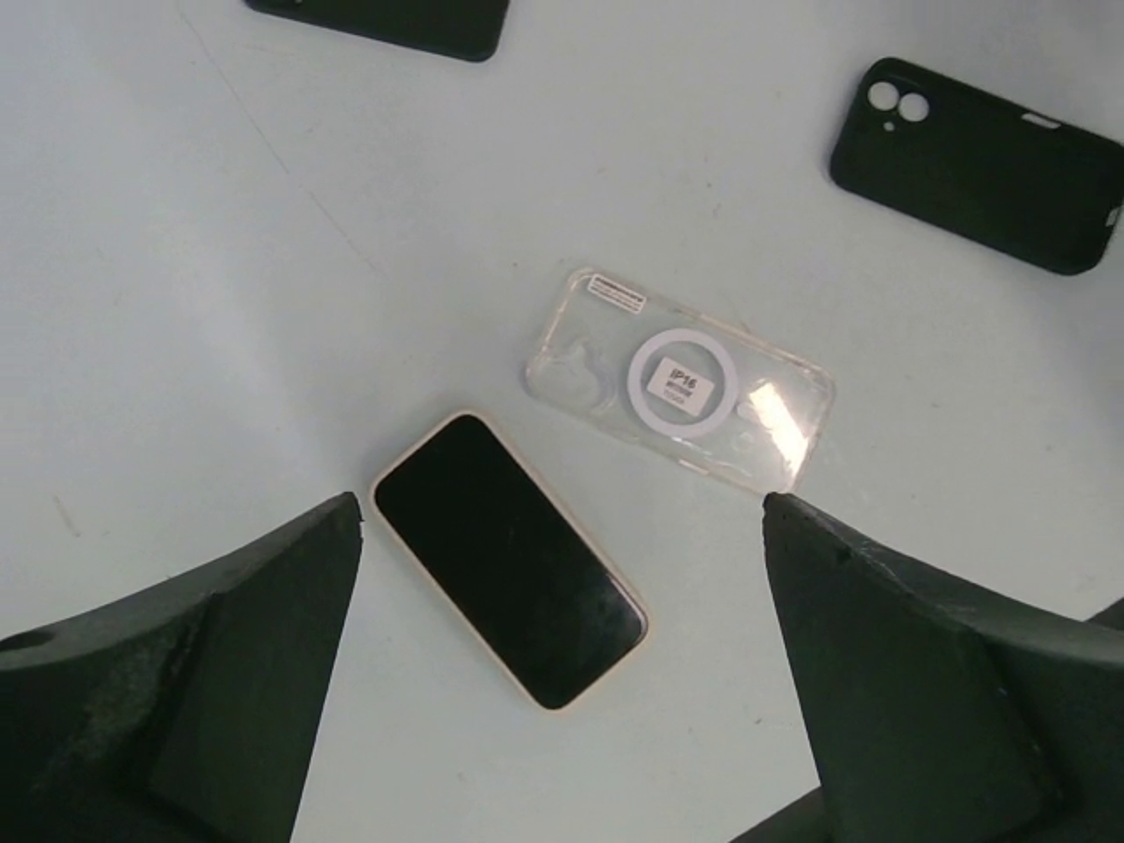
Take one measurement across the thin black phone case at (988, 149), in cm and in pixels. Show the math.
True span ≈ 7.7 cm
Opposite edges: (957, 232), (1007, 103)
Span in pixels = √((1007 - 957)² + (232 - 103)²) = 138 px
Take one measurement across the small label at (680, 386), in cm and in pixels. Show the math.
True span ≈ 3.0 cm
Opposite edges: (656, 373), (706, 401)
Span in pixels = √((706 - 656)² + (401 - 373)²) = 57 px
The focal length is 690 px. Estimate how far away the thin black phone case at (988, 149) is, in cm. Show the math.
Depth = focal length × true span / span in pixels = 690 × 7.7 / 138 = 38.5 cm
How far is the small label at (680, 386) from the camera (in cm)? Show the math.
Depth = focal length × true span / span in pixels = 690 × 3.0 / 57 = 36.3 cm
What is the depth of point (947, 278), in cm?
36.6
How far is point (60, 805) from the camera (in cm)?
6.5
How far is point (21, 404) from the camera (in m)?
0.355
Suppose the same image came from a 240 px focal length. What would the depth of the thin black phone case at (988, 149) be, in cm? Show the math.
Depth = focal length × true span / span in pixels = 240 × 7.7 / 138 = 13.4 cm
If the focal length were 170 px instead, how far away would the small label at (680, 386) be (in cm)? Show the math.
Depth = focal length × true span / span in pixels = 170 × 3.0 / 57 = 8.9 cm
